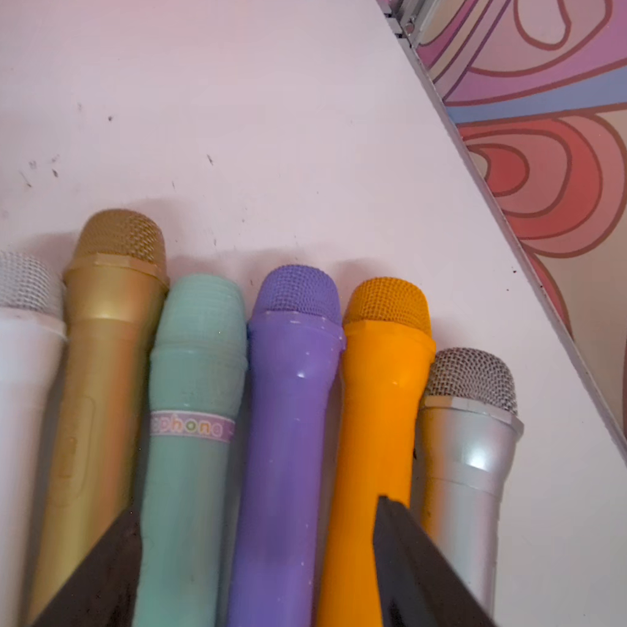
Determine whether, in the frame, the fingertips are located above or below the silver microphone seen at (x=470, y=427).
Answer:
Below
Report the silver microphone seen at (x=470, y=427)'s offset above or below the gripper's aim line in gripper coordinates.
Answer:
0.048 m down
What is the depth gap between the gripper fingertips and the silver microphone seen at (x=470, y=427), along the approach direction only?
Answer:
About 0.084 m
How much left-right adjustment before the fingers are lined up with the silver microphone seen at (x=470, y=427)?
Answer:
0.097 m to the right
